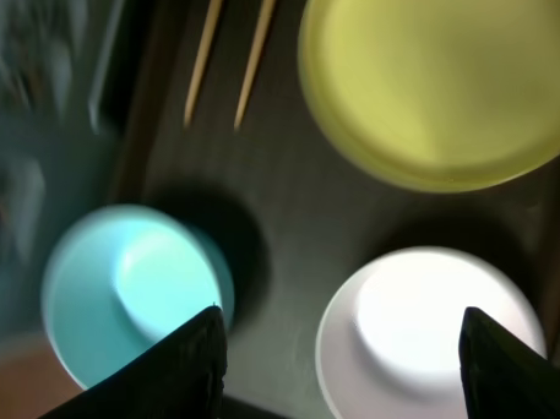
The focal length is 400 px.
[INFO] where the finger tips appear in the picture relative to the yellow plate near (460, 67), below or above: below
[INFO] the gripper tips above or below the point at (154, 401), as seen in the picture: above
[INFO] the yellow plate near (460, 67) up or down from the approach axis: up
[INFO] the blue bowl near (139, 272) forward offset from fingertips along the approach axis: 0.16m
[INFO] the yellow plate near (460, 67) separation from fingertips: 0.21m
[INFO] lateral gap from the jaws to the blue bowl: left by 0.15m
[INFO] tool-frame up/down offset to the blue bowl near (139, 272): down by 0.10m
